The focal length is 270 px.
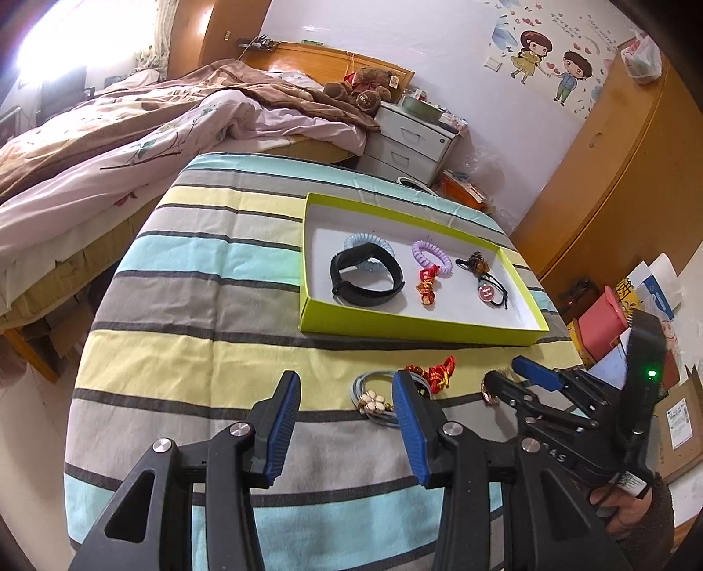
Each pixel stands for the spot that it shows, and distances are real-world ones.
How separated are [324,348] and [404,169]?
129.7 centimetres

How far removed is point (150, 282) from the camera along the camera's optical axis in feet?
0.542

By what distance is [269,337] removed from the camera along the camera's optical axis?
0.581 ft

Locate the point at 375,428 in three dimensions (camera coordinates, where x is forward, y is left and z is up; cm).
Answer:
(16.3, -1.7, -7.9)

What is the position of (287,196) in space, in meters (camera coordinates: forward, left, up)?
(0.304, 0.075, 0.136)

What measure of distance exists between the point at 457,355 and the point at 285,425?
0.599 ft

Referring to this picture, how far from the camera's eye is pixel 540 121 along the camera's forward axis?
1012 mm

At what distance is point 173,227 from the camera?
8.21 inches

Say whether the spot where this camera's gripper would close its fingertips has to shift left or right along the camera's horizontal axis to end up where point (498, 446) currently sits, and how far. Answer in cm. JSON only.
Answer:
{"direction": "right", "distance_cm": 5.0}

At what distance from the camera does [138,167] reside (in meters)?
0.361

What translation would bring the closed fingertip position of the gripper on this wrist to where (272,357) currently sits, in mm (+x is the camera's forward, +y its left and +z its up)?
(38, 50, 2)

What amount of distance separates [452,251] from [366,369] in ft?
0.760

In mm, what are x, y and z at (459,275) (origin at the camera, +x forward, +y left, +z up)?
(308, -134, 39)

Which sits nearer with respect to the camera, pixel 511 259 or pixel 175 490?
pixel 175 490

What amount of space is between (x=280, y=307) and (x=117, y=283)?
0.140m

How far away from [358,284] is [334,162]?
111.4 centimetres

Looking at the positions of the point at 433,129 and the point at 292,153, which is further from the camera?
the point at 433,129

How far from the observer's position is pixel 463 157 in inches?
54.30

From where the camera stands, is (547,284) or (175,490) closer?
(175,490)

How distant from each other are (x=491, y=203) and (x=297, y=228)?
1.654m

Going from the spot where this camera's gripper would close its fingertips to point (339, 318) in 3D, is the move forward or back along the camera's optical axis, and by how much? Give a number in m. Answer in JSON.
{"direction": "forward", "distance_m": 0.050}

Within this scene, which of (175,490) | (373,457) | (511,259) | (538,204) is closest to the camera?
(175,490)

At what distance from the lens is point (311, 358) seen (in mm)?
179

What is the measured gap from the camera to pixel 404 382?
0.353ft

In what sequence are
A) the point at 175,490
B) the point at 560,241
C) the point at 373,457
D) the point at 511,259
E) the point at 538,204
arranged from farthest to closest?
the point at 538,204, the point at 560,241, the point at 511,259, the point at 373,457, the point at 175,490

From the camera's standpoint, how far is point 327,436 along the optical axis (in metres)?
0.150

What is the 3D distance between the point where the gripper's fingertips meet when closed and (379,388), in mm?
61
